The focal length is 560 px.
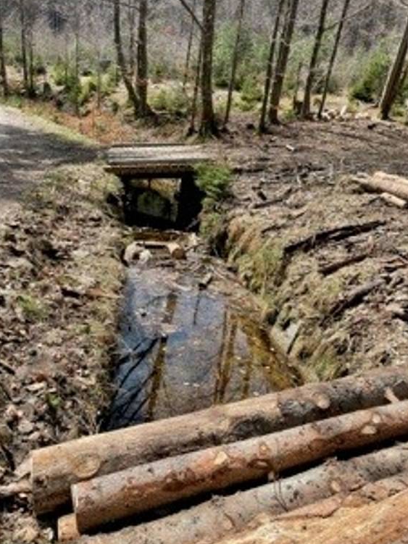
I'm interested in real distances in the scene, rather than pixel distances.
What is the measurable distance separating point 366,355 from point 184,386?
89.5 inches

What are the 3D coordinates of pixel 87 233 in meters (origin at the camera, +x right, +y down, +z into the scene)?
(-2.15, -0.71, 10.31)

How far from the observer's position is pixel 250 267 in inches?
401

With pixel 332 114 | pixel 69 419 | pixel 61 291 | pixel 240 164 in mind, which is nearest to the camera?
pixel 69 419

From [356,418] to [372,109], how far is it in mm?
21736

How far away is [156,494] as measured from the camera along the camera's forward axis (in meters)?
3.83

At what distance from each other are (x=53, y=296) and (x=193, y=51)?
98.7ft

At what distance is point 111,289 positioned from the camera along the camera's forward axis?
8.76m

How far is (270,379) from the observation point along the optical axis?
7.48 meters

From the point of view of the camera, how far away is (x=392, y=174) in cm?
1221

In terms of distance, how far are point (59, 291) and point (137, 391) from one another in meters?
1.85

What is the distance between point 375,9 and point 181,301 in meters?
43.3

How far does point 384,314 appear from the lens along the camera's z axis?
22.6ft

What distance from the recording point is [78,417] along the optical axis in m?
5.63

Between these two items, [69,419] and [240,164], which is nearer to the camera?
[69,419]

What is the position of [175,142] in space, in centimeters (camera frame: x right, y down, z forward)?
(-93, -417, 1805)

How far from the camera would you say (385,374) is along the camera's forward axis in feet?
17.1

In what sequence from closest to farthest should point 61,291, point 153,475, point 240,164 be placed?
1. point 153,475
2. point 61,291
3. point 240,164

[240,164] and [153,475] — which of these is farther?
[240,164]

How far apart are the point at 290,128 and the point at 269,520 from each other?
17357mm

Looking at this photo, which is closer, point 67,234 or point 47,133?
point 67,234

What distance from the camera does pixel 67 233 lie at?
32.4 feet

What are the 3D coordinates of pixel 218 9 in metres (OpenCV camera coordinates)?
(1.22, -22.07, 47.08)
